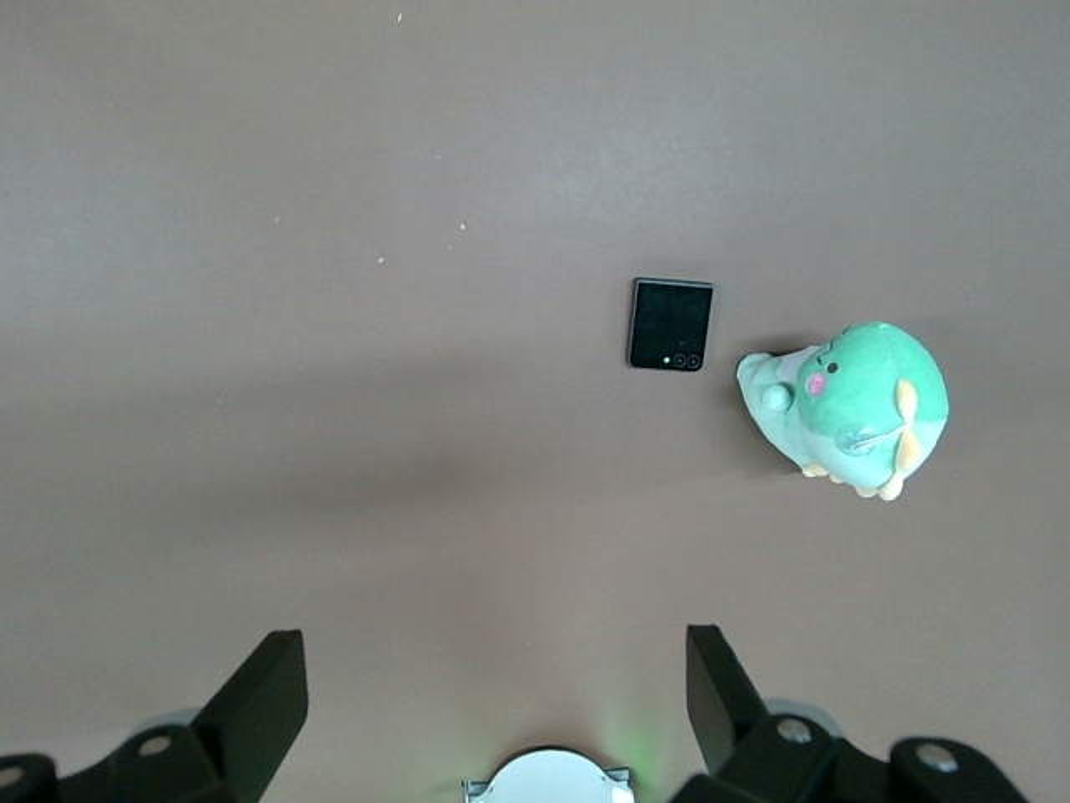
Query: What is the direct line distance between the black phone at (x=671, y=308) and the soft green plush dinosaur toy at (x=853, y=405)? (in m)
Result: 0.194m
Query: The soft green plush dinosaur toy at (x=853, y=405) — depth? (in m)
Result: 0.461m
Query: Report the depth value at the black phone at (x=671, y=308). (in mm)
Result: 599mm
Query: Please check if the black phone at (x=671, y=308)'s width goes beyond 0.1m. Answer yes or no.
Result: no
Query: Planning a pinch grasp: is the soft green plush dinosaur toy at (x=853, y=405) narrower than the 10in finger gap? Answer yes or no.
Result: yes
